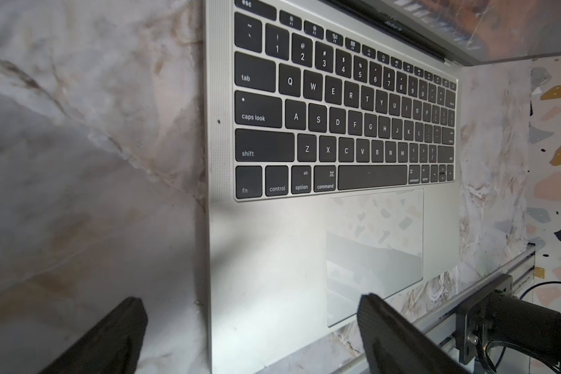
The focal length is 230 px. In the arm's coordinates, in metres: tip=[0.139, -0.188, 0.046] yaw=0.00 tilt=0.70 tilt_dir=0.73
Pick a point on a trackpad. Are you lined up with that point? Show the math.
Trackpad: pixel (375, 247)
Where the gripper would land if lowered vertically: (222, 279)
Offset right in the picture ≈ 0.136 m
Offset up in the picture ≈ -0.007 m (measured in the arm's xy plane; from this camera angle, the point appears above the landing spot)
Picture right, in the arm's axes = (cos(yaw), sin(yaw)) = (cos(0.00), sin(0.00)) = (1.000, 0.000)
Picture up, in the arm's axes = (-sin(yaw), cos(yaw)) = (0.000, 1.000)
Move = offset right · picture right + offset up · picture up = 0.136 · (1.000, 0.000) + (-0.007) · (0.000, 1.000) = (0.136, -0.007) m
Target = tip + move = (0.139, -0.188) + (0.136, -0.007) = (0.275, -0.195) m
Distance to move = √(0.136² + (-0.007)²) = 0.136 m
Lined up (within 0.02 m)? 0.136 ≥ 0.02, so no
